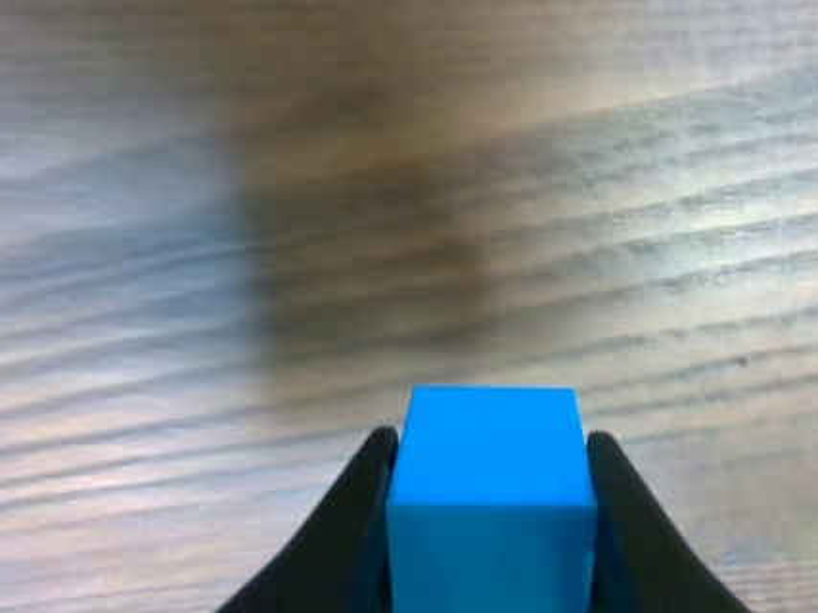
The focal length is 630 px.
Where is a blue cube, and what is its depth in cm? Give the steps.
Location: (493, 504)
Edges: (389, 499), (594, 499)
Apparent span = 594 − 389 = 205 px
Real span ≈ 2.4 cm
Depth = focal length × real span / apparent span = 630 × 2.4 / 205 = 7.4 cm
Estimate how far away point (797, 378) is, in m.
0.136
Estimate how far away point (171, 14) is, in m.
0.101
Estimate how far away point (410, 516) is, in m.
0.073
